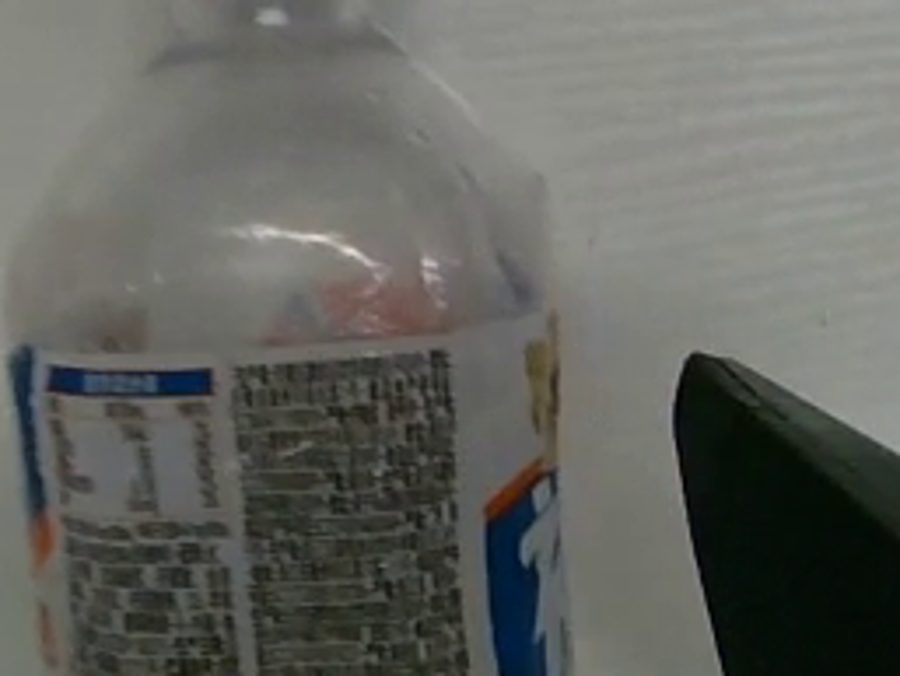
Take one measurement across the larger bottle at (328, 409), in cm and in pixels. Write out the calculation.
True size: about 6.3 cm
Edge pixels: (21, 436), (555, 390)
Apparent size = sqrt((555 - 21)^2 + (436 - 390)^2) = 536 px
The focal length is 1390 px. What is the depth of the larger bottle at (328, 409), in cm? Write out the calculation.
Depth = focal length * true size / apparent size = 1390 * 6.3 / 536 = 16.3 cm
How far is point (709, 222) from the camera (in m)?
0.205
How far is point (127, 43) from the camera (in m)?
0.213
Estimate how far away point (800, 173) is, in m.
0.203
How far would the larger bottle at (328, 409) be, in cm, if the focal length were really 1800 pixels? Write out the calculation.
Depth = focal length * true size / apparent size = 1800 * 6.3 / 536 = 21.2 cm
